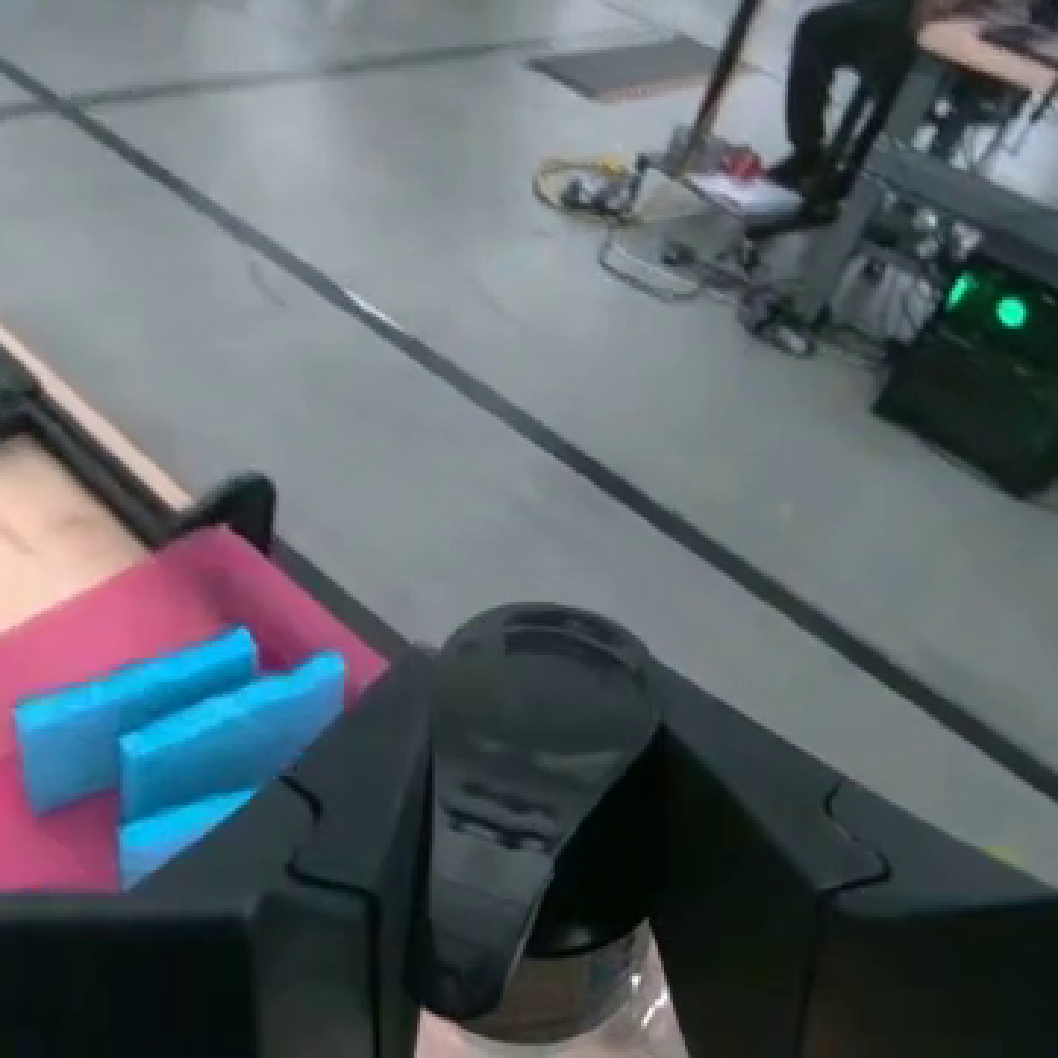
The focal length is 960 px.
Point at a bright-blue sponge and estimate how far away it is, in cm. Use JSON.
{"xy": [69, 721], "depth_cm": 38.6}
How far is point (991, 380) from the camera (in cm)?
238.7
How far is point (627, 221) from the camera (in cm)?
318.6
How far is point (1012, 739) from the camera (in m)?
1.81
